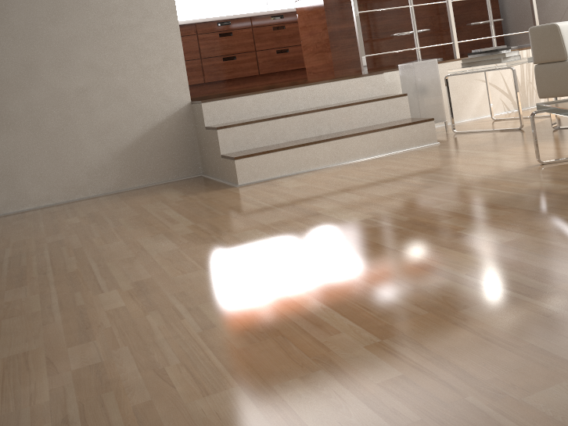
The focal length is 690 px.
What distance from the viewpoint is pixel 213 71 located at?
714 cm

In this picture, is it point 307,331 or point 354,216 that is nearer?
point 307,331

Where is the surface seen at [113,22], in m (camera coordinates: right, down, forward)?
(-1.00, -1.10, 3.89)

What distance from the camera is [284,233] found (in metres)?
2.34

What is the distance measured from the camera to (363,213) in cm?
245

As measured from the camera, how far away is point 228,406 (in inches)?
47.1

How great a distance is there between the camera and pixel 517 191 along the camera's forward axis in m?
2.39

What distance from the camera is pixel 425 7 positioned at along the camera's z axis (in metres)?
6.04

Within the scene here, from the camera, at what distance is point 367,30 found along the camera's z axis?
5.86m

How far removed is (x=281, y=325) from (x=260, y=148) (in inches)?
90.6

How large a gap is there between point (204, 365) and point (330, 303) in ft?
1.13

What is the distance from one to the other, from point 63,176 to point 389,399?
3173 mm

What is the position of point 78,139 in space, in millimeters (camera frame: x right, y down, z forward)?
(-1171, -418, 3925)

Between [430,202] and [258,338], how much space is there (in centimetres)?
117

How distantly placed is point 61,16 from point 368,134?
186 centimetres

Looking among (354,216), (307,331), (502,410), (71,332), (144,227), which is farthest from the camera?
(144,227)

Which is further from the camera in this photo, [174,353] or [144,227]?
[144,227]

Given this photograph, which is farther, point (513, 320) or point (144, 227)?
point (144, 227)

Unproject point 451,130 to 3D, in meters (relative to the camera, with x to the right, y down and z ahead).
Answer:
(1.09, -0.53, 4.40)

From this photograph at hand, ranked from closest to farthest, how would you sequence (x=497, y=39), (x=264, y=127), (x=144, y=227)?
(x=144, y=227) → (x=264, y=127) → (x=497, y=39)

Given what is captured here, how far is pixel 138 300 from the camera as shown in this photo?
6.12ft

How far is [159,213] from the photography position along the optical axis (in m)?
3.10

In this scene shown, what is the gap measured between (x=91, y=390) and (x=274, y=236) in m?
1.04
